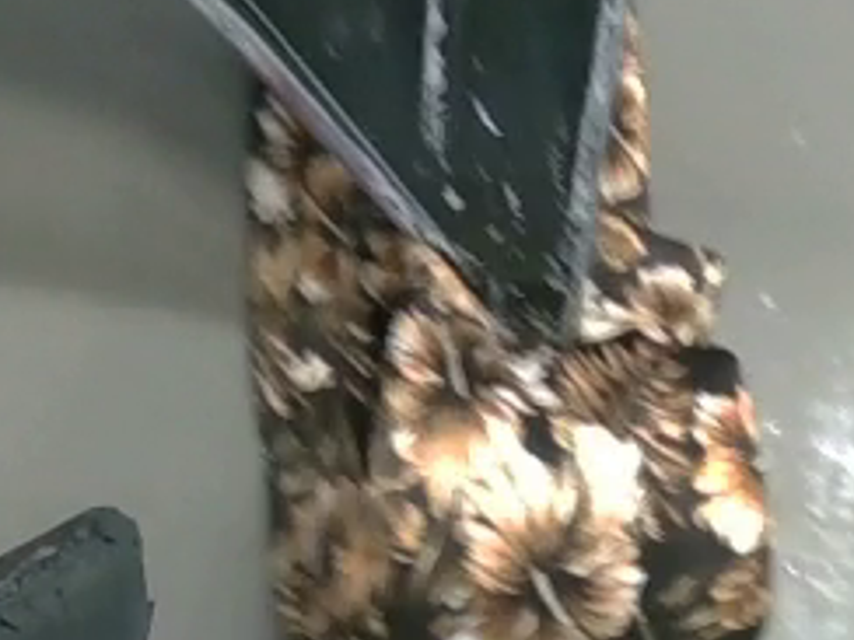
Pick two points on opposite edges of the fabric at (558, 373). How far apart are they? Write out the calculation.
Actual size: about 7.4 cm
Edges: (255, 405), (729, 356)
Size in pixels = sqrt((729 - 255)^2 + (405 - 356)^2) = 477 px
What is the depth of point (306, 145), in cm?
22.4
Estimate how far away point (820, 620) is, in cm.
21.3
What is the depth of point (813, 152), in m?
0.242
